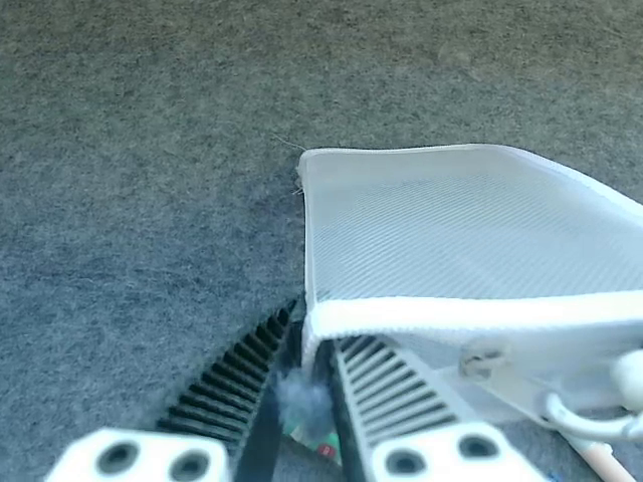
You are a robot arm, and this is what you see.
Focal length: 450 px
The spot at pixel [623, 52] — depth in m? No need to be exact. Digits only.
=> 0.36
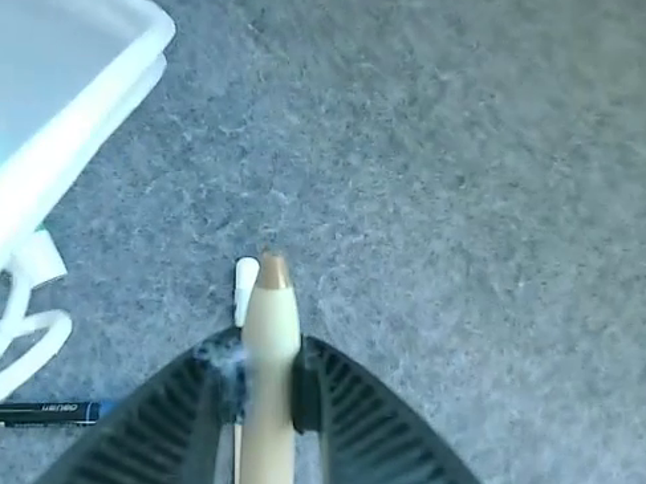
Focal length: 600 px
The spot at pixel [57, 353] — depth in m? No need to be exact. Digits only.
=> 0.27
